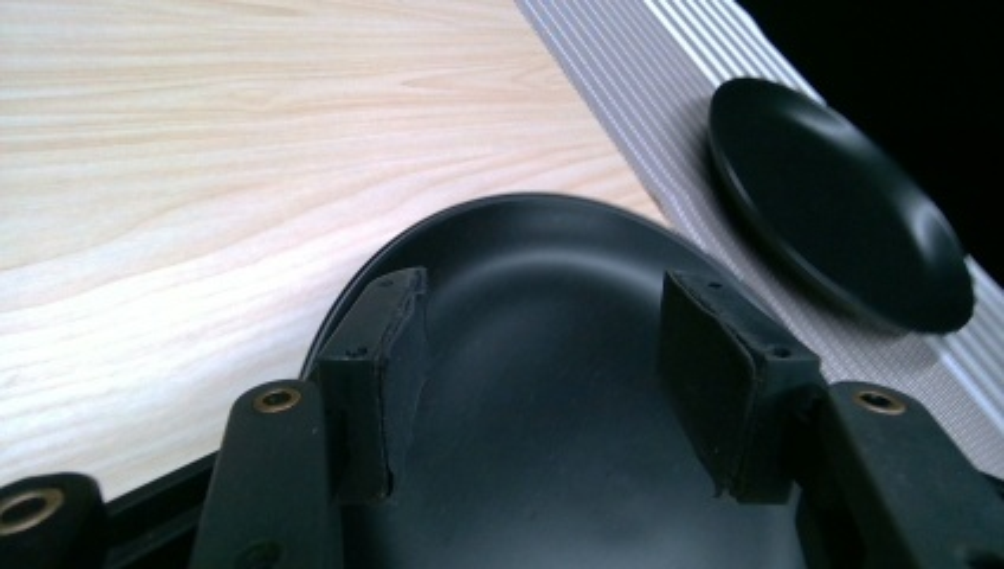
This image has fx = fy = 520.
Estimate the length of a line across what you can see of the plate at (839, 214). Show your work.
Actual size ≈ 20.3 cm
Opposite edges: (711, 108), (967, 322)
Apparent size = sqrt((967 - 711)^2 + (322 - 108)^2) = 334 px
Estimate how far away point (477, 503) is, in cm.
16.6
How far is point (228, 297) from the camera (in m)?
0.18
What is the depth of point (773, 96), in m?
0.39
